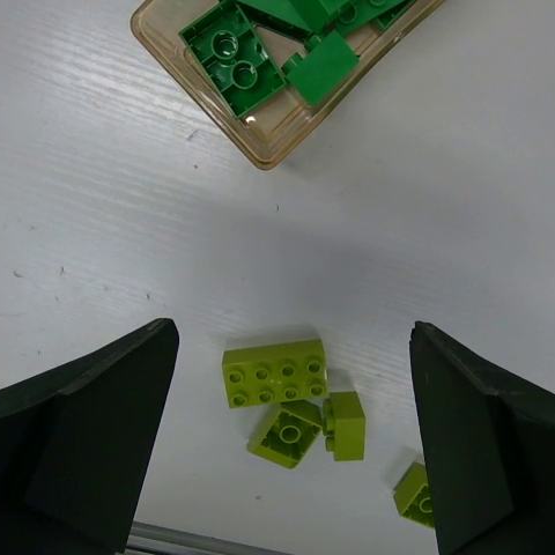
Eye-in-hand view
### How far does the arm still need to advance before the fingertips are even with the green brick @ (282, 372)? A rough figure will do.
5 cm

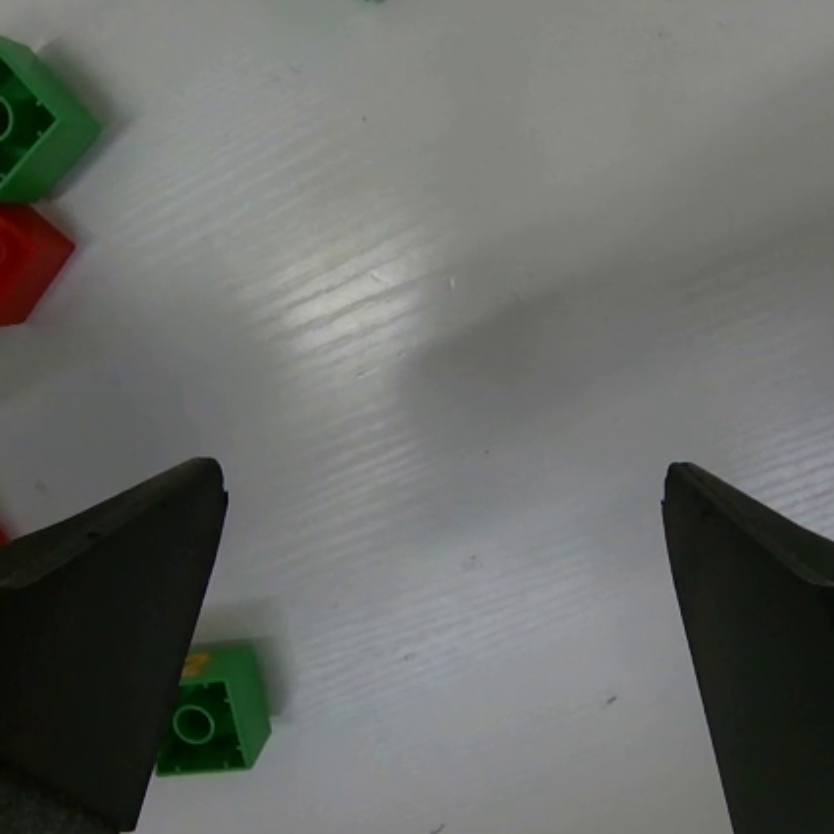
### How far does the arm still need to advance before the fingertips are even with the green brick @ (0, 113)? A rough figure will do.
11 cm

